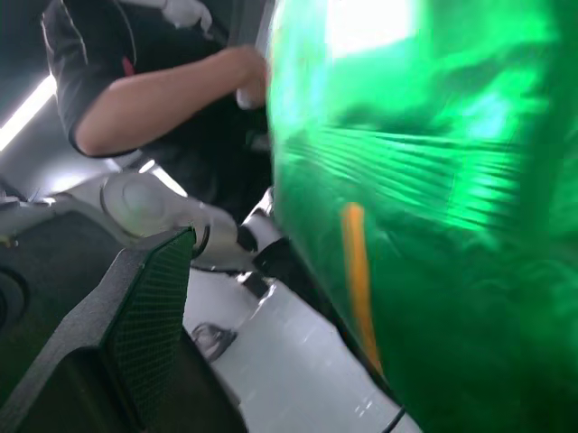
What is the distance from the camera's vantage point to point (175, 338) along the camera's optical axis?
0.09 metres

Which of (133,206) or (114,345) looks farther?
(133,206)

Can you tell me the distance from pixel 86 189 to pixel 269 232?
208 mm

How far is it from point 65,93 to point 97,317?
648mm

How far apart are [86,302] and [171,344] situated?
0.03 meters

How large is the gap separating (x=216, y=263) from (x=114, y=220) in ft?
0.44

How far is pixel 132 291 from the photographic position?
66mm

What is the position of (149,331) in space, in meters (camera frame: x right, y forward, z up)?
(-0.028, 0.072, -0.023)

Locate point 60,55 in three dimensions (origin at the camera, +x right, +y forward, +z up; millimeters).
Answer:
(-390, 611, 279)

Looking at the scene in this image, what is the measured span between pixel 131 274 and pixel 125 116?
0.55m

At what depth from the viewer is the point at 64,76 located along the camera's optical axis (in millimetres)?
590

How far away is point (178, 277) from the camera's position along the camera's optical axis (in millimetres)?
90

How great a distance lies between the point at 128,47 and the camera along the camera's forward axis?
674 millimetres

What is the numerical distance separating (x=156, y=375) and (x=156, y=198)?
25.2cm

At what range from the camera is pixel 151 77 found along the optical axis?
55.2 centimetres

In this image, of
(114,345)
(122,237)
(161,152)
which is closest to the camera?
(114,345)

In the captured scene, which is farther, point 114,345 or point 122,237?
point 122,237

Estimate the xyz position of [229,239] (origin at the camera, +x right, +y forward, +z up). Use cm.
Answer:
(-5.9, 37.7, -2.5)

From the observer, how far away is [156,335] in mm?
75

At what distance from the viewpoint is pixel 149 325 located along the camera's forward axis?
0.07m

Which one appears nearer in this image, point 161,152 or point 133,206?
point 133,206

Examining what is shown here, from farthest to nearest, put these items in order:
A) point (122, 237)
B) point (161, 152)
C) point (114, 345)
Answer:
1. point (161, 152)
2. point (122, 237)
3. point (114, 345)

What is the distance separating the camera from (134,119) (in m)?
0.55
